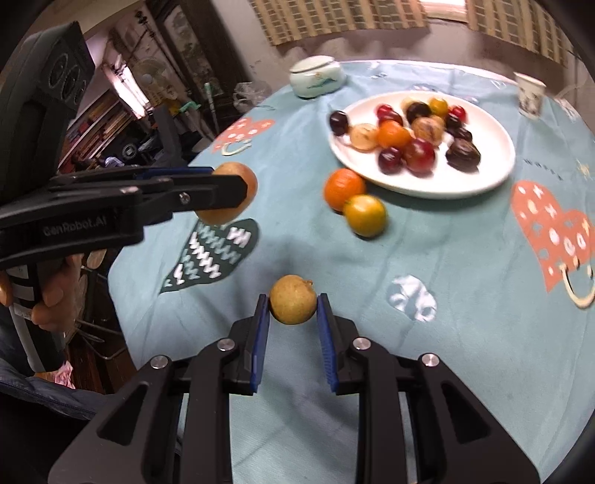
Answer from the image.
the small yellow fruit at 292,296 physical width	2.5 cm
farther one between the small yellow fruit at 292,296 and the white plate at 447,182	the white plate
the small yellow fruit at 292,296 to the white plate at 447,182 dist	21.2 cm
